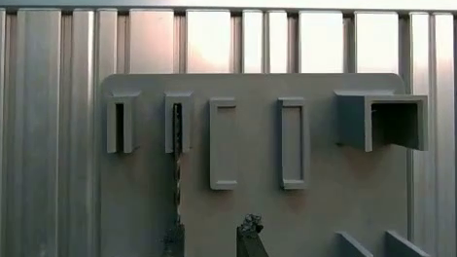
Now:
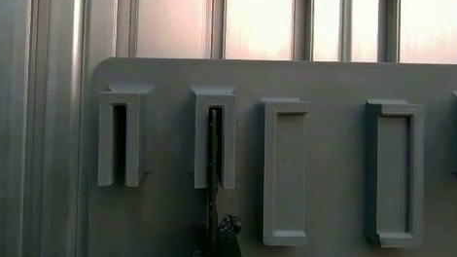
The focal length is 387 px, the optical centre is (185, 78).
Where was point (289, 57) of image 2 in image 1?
[228, 70]
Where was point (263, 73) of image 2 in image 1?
[210, 81]
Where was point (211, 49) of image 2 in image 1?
[179, 66]
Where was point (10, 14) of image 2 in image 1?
[47, 46]
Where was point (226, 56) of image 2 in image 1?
[187, 71]
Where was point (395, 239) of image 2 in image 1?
[293, 184]
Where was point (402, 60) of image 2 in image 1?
[302, 70]
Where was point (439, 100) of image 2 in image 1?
[324, 96]
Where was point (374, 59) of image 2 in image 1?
[283, 70]
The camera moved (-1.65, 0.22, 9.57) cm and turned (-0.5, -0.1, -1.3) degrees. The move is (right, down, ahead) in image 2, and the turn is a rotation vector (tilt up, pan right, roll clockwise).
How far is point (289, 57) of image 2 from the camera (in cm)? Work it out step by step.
Match in image 1: (228, 70)
Lens distortion: small
Corrected for the turn = (228, 70) rotated by (0.5, 0.1, 1.3) degrees = (229, 68)
Disparity in x = 229 − 289 = -60 px
Pixels from centre = 229 − 185 = 44 px
Depth = (focal length × move right − pixels from centre × move ahead) / disparity = (387 × (-1.65) − 44 × 9.57) / (-60) = (-638.55 − 421.08) / (-60) = -1059.63 / (-60) = 17.7 cm
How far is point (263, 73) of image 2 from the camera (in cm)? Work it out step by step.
Match in image 1: (210, 81)
Lens distortion: small
Corrected for the turn = (210, 81) rotated by (0.5, 0.1, 1.3) degrees = (211, 78)
Disparity in x = 211 − 263 = -52 px
Pixels from centre = 211 − 185 = 26 px
Depth = (focal length × move right − pixels from centre × move ahead) / disparity = (387 × (-1.65) − 26 × 9.57) / (-52) = (-638.55 − 248.82) / (-52) = -887.37 / (-52) = 17.1 cm
